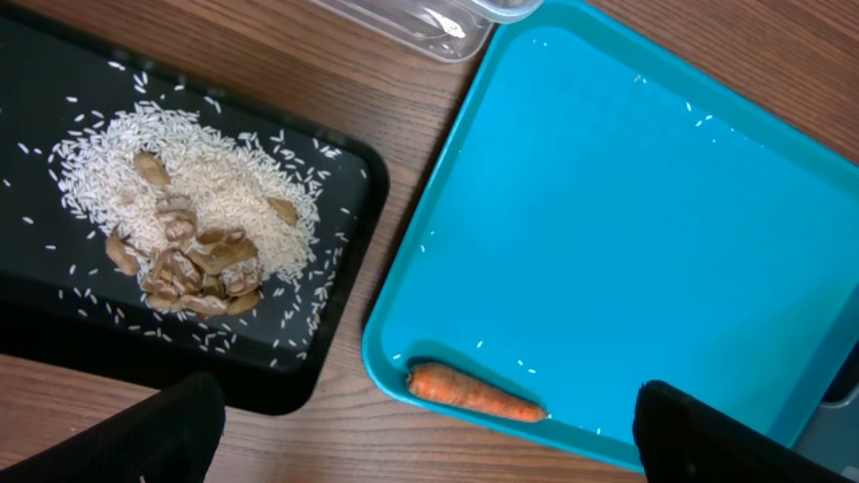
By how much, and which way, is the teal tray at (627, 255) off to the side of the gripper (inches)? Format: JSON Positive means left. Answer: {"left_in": -6.1}
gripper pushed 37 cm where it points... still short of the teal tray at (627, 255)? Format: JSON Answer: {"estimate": false}
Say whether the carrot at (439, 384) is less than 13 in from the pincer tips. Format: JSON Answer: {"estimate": true}
